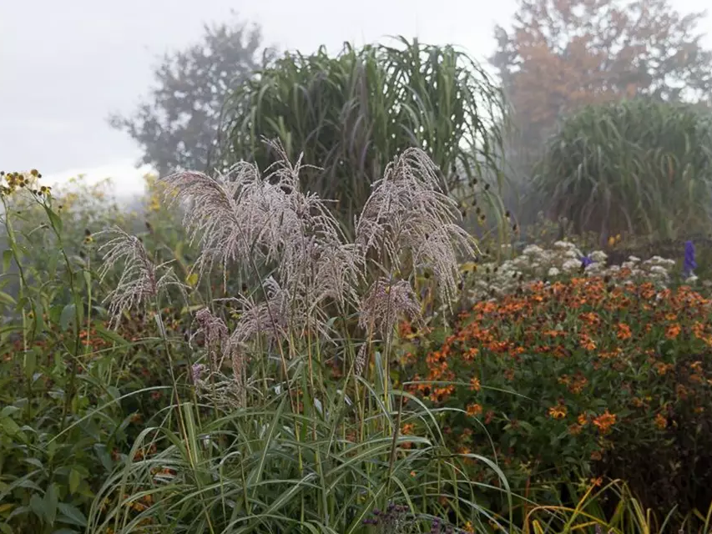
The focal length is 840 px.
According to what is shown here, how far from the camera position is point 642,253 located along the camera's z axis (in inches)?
241

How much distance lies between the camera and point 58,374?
240 centimetres

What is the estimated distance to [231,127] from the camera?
4.96 m

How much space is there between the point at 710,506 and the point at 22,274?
2.01m

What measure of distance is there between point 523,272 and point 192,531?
11.6ft

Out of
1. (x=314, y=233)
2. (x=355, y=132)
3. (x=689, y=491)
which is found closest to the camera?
(x=314, y=233)

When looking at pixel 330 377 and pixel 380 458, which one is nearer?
pixel 380 458

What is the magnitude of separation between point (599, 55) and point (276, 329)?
1769 centimetres

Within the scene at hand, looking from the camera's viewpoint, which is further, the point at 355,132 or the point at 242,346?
the point at 355,132

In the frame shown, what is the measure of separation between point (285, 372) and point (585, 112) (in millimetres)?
7604

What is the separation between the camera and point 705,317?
335cm

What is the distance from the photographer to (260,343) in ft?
6.61

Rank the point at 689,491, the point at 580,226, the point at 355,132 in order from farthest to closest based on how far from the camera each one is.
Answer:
the point at 580,226 > the point at 355,132 > the point at 689,491

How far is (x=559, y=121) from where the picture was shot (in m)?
10.4

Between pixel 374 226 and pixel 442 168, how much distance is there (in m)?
2.83

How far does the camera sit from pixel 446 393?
266 centimetres

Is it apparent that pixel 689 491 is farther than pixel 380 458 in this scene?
Yes

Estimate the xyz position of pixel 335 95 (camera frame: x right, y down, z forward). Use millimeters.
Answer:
(-112, -959, 4712)

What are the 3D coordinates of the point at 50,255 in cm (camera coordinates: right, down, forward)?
(-79, -3, 219)

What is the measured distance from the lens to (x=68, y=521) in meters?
2.19

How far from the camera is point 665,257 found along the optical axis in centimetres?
597

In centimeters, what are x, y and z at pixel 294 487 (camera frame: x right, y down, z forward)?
(-12, 44, 170)

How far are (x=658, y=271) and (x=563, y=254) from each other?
32.2 inches
